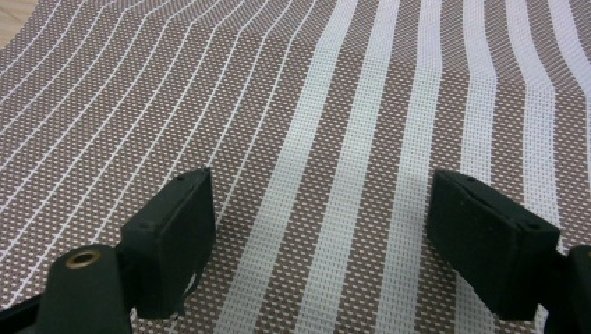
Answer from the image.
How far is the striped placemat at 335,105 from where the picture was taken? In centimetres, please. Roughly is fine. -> About 13 cm
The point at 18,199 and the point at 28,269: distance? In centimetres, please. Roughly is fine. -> About 3 cm
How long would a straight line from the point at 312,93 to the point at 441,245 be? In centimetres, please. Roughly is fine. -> About 8 cm
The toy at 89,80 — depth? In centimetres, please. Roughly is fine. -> Not in the image
